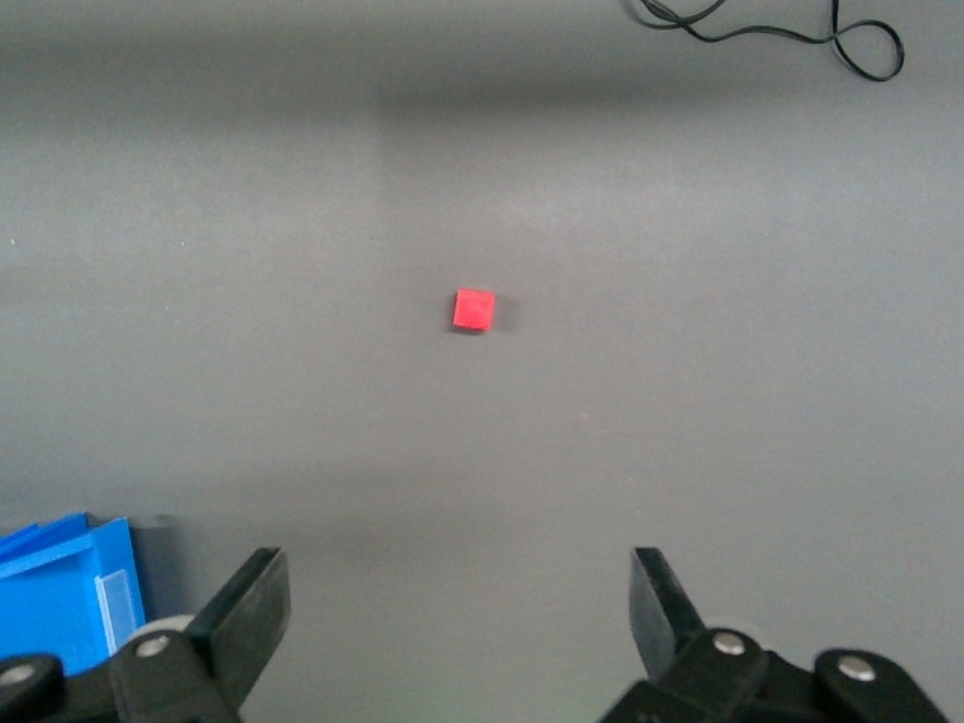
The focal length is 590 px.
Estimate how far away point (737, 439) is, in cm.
62.3
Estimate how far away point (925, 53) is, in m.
0.57
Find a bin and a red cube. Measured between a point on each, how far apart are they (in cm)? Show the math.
Bin: at (62, 588), depth ≈ 62.5 cm
Red cube: at (473, 311), depth ≈ 57.6 cm
Difference across the image ≈ 53.5 cm
Depth difference = 62.5 − 57.6 = 4.9 cm
Distance = √(difference across the image² + depth difference²) = √(53.5² + 4.9²) = 53.7 cm
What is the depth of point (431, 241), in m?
0.60
